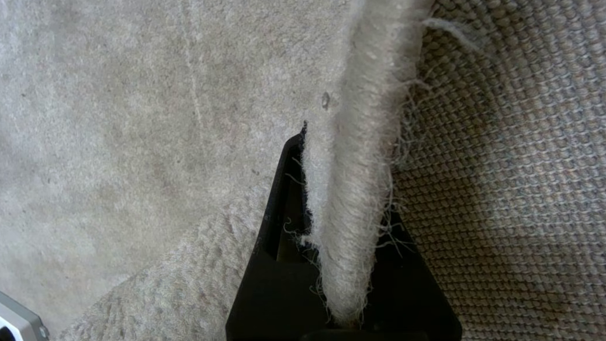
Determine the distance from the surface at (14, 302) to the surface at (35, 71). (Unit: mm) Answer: Roughly 491 millimetres in a straight line.
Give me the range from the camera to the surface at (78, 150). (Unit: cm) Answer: That's 38.2 centimetres.
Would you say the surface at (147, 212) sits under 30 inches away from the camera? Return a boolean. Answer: True
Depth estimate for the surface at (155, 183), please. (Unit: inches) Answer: The depth is 13.3 inches.
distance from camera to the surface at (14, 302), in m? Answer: Close to 0.649 metres.
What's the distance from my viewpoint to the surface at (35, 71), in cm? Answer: Approximately 37.3 centimetres.
